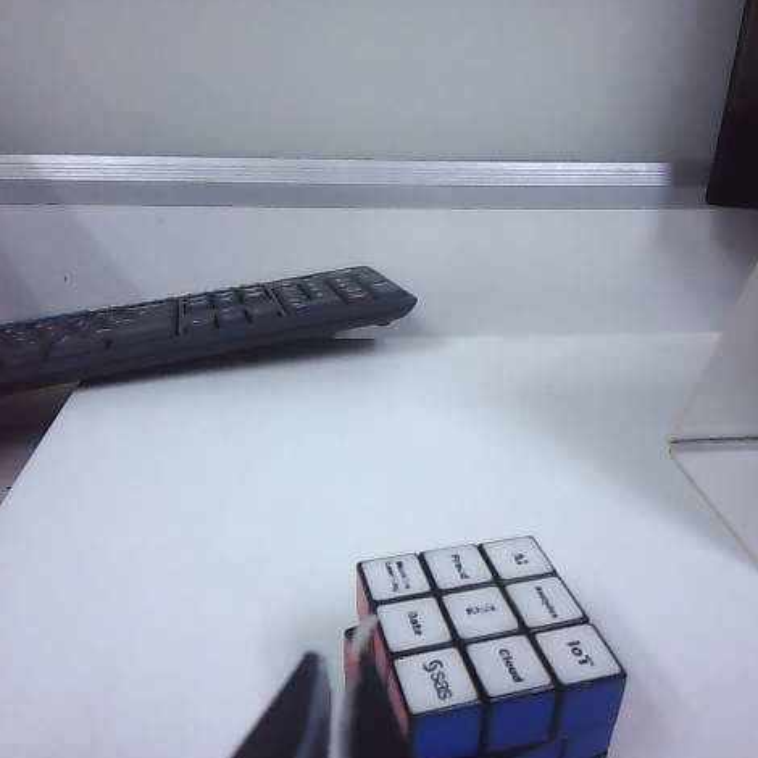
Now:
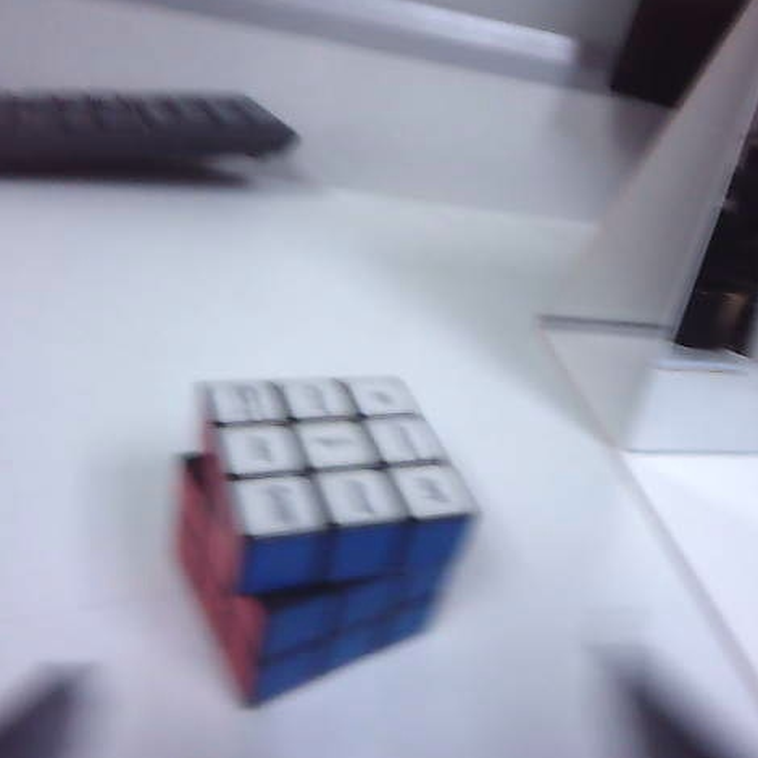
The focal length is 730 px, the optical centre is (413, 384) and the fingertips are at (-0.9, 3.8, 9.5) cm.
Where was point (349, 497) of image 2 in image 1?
[498, 667]
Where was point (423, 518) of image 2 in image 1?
[570, 684]
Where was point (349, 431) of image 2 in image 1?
[491, 597]
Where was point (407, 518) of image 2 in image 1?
[555, 685]
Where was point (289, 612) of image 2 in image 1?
out of view
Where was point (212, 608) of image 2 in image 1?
out of view
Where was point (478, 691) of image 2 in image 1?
out of view
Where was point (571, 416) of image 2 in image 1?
[718, 544]
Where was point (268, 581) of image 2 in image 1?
[433, 755]
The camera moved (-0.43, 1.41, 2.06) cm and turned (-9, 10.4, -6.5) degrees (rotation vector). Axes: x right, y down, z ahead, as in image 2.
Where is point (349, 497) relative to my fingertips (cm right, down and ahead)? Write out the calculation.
Match in image 1: (498, 667)
Lens distortion: small
Without the rotation = (498, 667) rotated by (9, -10.4, 6.5) degrees = (339, 541)
Disparity in y = 541 - 497 = 44 px
Pixels from centre = 541 - 384 = 157 px
Depth = (focal length · move down - pixels from centre · move ahead) / disparity = (730 · 1.41 - 157 · 2.06) / 44 = (1029.3 - 323.42) / 44 = 705.88 / 44 = 16.0 cm
Right of the camera = (x - centre x) · depth / focal length = (349 - 413) · 16.0 / 730 = -1.4 cm
Down from the camera = (y - centre y) · depth / focal length = (497 - 384) · 16.0 / 730 = 2.5 cm
From the fingertips = (right, down, depth) - fingertips = (-1.4, 2.5, 16.0) - (-0.9, 3.8, 9.5) = (-0.5, -1.3, 6.5) cm
Is that point where the fingertips would close? no
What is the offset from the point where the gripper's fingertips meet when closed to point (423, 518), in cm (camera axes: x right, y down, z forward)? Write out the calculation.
Match in image 1: (570, 684)
Lens distortion: small
Without the rotation = (570, 684) rotated by (9, -10.4, 6.5) degrees = (405, 560)
Disparity in y = 560 - 518 = 42 px
Pixels from centre = 560 - 384 = 176 px
Depth = (focal length · move down - pixels from centre · move ahead) / disparity = (730 · 1.41 - 176 · 2.06) / 42 = (1029.3 - 362.56) / 42 = 666.74 / 42 = 15.9 cm
Right of the camera = (x - centre x) · depth / focal length = (423 - 413) · 15.9 / 730 = 0.2 cm
Down from the camera = (y - centre y) · depth / focal length = (518 - 384) · 15.9 / 730 = 2.9 cm
From the fingertips = (right, down, depth) - fingertips = (0.2, 2.9, 15.9) - (-0.9, 3.8, 9.5) = (1.1, -0.9, 6.4) cm
Is that point where the fingertips would close? no
